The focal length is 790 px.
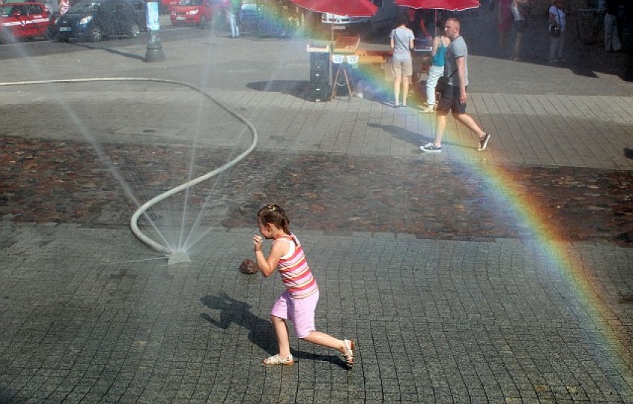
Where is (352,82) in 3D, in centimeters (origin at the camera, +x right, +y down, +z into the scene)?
(75, -251, 1659)

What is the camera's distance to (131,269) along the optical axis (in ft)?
23.6

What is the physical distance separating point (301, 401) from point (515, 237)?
3.92 meters

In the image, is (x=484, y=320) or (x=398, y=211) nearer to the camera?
(x=484, y=320)

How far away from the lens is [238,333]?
6.01 metres

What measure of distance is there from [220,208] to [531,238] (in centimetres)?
351

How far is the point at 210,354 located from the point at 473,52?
21.4 metres

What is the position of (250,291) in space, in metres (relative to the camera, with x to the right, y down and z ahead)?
(-0.57, 0.76, 6.77)

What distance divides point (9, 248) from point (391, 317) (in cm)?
389

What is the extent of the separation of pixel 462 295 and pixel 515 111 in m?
8.98

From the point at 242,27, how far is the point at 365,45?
8844 millimetres

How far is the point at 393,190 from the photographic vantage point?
32.7 ft

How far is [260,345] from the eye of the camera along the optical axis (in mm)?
5828

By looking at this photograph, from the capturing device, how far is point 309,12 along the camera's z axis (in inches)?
1264

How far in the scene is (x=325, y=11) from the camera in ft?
48.7

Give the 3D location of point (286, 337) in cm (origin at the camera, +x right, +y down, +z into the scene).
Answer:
(-21, 94, 547)

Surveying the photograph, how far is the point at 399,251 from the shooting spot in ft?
25.4

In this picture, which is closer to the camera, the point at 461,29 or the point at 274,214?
the point at 274,214

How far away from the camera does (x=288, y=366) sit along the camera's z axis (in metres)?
5.52

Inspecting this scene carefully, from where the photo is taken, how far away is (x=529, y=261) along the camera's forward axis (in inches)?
294

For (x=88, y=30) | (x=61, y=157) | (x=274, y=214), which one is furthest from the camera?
(x=88, y=30)

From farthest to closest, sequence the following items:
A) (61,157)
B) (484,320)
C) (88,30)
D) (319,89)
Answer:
(88,30)
(319,89)
(61,157)
(484,320)

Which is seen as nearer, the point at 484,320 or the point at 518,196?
the point at 484,320
